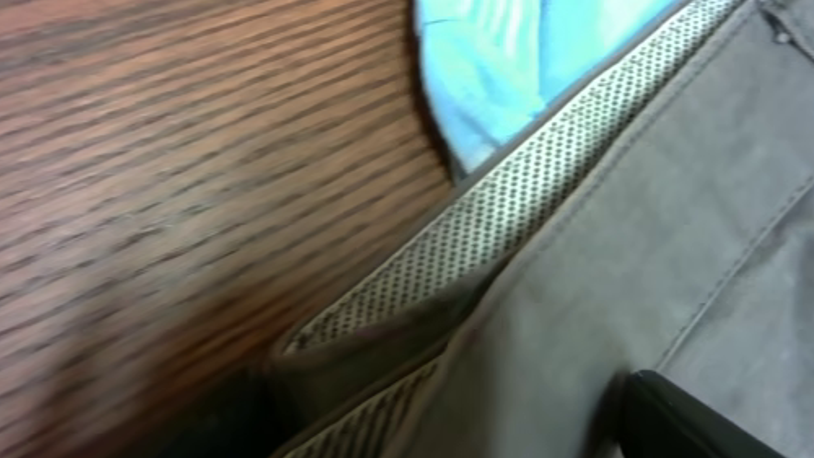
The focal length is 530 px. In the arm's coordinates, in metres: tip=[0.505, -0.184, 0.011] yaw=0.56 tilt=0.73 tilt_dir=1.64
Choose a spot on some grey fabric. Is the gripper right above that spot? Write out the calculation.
Grey fabric: pixel (743, 264)
Spot straight below the gripper: (442, 397)
Gap right in the picture: about 0.060 m
Gap up in the picture: about 0.025 m
Picture right, in the arm's axes = (cos(yaw), sin(yaw)) = (cos(0.56), sin(0.56)) = (0.847, 0.531)
Picture up, in the arm's axes = (-sin(yaw), cos(yaw)) = (-0.531, 0.847)
Move = gap right * picture right + gap up * picture up = 0.060 * (0.847, 0.531) + 0.025 * (-0.531, 0.847) = (0.038, 0.053) m
New position = tip + move = (0.505, -0.184) + (0.038, 0.053) = (0.543, -0.131) m
Distance to move = sqrt(0.038^2 + 0.053^2) = 0.065 m
Lined up (within 0.02 m)? 0.065 >= 0.02, so no
